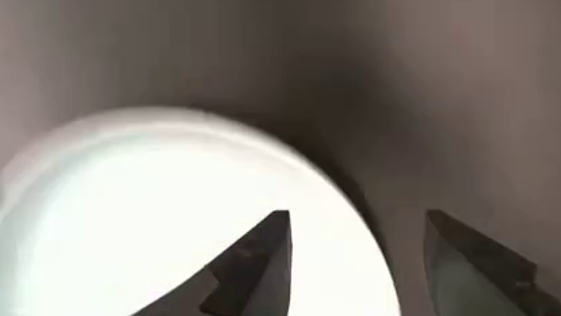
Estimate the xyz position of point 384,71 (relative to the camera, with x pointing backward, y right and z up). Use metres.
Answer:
(-0.175, 0.042, 0.035)

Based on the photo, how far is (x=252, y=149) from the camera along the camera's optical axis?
0.191 meters

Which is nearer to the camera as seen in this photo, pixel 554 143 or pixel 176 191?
pixel 554 143

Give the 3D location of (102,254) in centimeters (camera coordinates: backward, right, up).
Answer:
(-21.7, -8.4, -4.6)

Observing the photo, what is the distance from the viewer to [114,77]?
0.644 ft

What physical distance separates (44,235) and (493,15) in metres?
0.222

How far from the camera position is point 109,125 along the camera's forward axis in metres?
0.201

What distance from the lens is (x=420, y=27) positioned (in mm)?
169

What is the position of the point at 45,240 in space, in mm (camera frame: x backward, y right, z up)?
(-221, -112, -40)

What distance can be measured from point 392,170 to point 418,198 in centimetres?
1.7

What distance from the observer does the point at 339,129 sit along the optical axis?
18.3cm

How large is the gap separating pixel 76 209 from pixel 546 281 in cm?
20.2

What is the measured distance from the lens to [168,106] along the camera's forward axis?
195mm

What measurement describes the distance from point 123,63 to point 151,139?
34 mm

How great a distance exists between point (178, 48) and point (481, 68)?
0.405ft

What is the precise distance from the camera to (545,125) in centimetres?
16.8

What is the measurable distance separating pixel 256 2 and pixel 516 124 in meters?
0.115

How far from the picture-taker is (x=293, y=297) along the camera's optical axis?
203mm

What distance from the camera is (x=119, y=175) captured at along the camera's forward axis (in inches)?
8.12
